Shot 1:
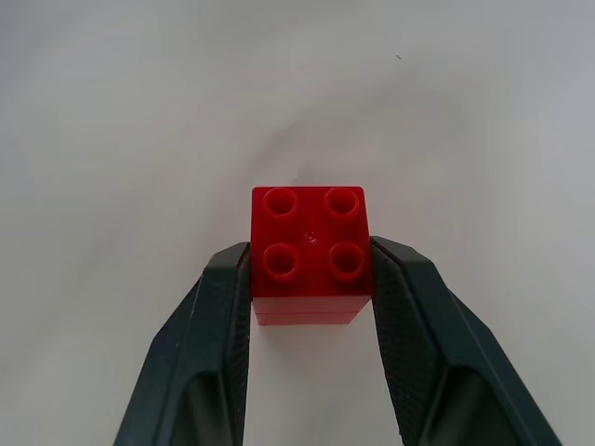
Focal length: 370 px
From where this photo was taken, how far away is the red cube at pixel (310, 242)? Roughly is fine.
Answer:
9 cm
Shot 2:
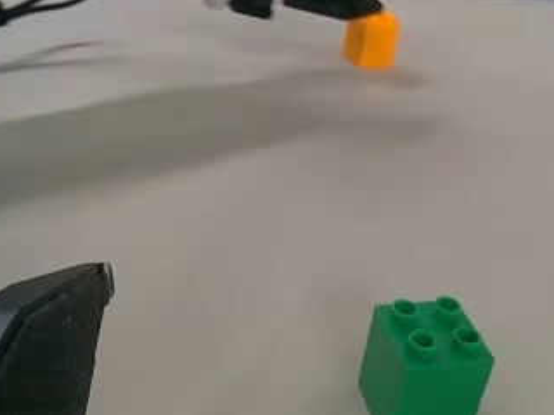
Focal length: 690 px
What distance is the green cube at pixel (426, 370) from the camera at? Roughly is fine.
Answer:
21 cm
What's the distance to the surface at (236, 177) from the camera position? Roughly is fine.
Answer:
37 cm
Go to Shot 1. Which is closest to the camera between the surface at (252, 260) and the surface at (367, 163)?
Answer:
the surface at (252, 260)
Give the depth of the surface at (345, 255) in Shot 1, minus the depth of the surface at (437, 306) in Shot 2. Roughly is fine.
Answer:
-14 cm
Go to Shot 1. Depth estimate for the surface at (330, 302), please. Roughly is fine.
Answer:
9 cm
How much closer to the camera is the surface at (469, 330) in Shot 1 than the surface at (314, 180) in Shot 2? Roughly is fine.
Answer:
32 cm
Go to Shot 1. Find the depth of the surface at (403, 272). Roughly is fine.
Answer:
7 cm
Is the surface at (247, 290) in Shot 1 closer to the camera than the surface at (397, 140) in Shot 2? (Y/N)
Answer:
Y
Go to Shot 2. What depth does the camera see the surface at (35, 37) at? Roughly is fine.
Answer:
52 cm
